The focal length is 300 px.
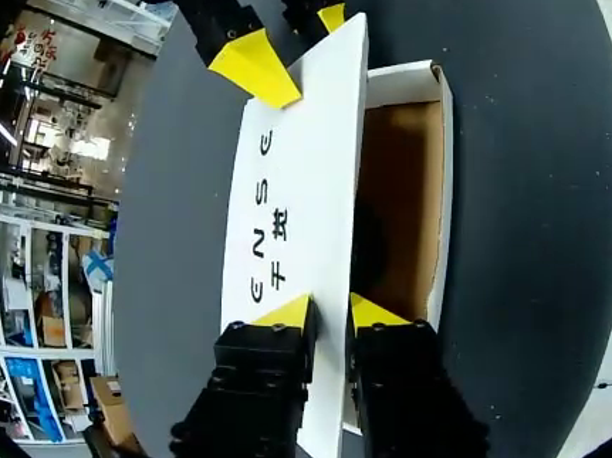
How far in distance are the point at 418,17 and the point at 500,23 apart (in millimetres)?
61

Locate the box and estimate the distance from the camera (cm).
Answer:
(403,187), 15.8 cm

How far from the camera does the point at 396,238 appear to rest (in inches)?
6.26

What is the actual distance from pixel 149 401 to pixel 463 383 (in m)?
0.509

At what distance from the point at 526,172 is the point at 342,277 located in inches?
4.38

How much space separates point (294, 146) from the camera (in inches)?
5.14

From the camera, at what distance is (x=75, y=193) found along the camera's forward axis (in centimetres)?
205.0

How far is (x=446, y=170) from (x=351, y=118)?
0.215 feet

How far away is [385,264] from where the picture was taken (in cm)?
16.0

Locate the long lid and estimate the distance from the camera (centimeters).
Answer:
[290, 209], 13.1 centimeters

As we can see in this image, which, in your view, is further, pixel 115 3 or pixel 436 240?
pixel 115 3

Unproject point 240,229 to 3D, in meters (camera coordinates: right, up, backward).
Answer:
(-0.037, 0.000, -0.167)

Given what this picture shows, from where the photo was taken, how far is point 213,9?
97 mm

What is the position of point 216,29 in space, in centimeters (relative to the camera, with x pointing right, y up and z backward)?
(-3.9, 8.0, -9.8)

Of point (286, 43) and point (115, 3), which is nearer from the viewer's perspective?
point (286, 43)

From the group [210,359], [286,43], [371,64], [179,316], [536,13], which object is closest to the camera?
[536,13]

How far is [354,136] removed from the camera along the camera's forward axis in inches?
4.03

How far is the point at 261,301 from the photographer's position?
0.481 ft

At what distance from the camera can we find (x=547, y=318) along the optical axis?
0.112 meters
